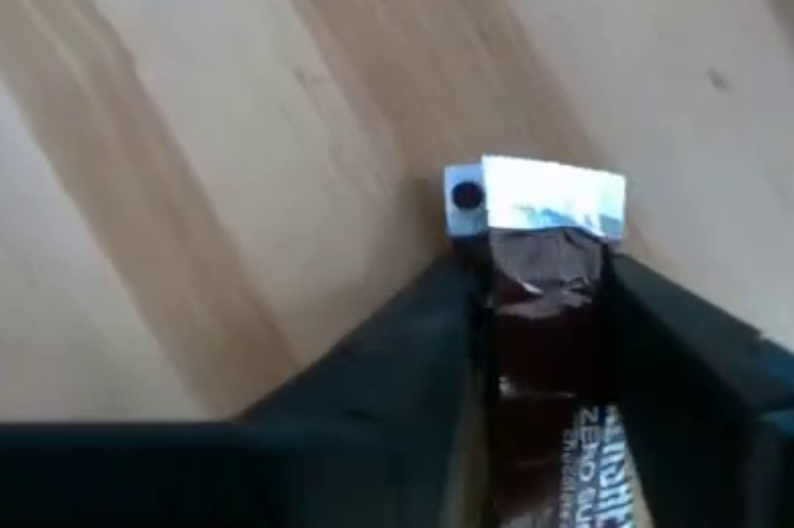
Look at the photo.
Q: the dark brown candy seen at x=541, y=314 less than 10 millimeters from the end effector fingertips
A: Nope
